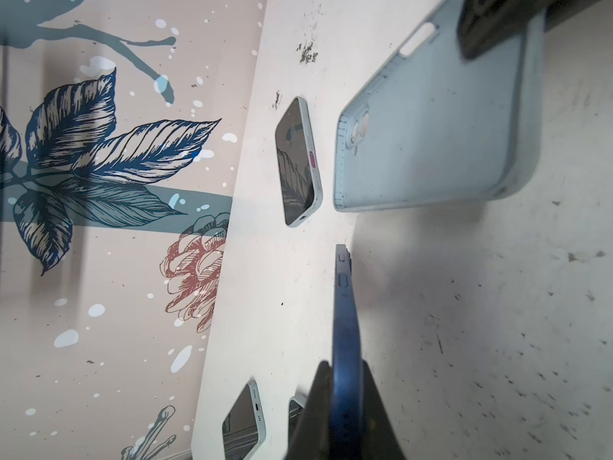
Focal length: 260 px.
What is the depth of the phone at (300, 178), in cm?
33.6
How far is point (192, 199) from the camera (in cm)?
52.4
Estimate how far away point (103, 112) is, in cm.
42.3
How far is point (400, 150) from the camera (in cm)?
14.6
